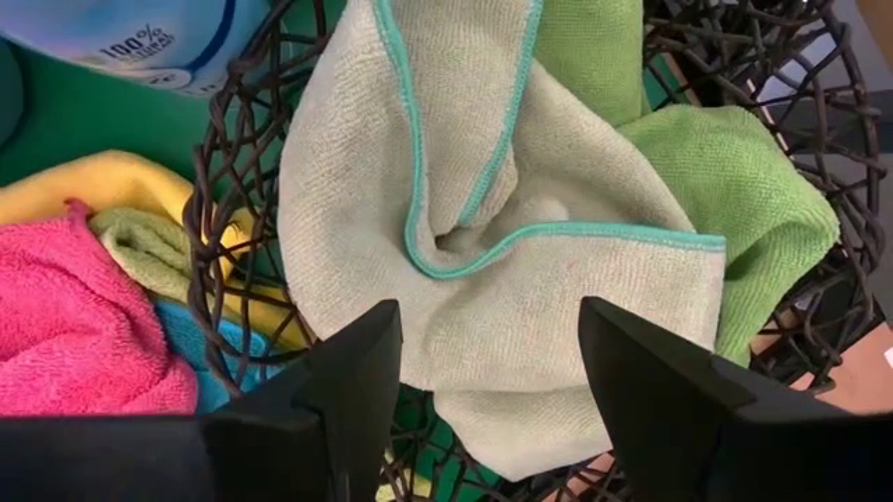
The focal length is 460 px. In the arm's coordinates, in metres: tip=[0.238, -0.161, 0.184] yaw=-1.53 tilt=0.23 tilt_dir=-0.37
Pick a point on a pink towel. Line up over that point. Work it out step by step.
Pink towel: at (88, 361)
Where the gripper would land: (449, 257)
Gap right in the image ≈ -0.167 m
Gap up in the image ≈ -0.048 m
Image right, in the arm's axes = (cos(yaw), sin(yaw)) = (cos(-1.53), sin(-1.53)) = (0.041, -0.999)
Image up, in the arm's axes = (-sin(yaw), cos(yaw)) = (0.999, 0.041)
Move = gap right × image right + gap up × image up = -0.167 × (0.041, -0.999) + (-0.048) × (0.999, 0.041) = (-0.055, 0.165) m
Target = tip + move = (0.238, -0.161) + (-0.055, 0.165) = (0.183, 0.004) m
Length of the move = √((-0.055)² + 0.165²) = 0.174 m
Lined up before the move (within 0.02 m)? 0.174 ≥ 0.02, so no
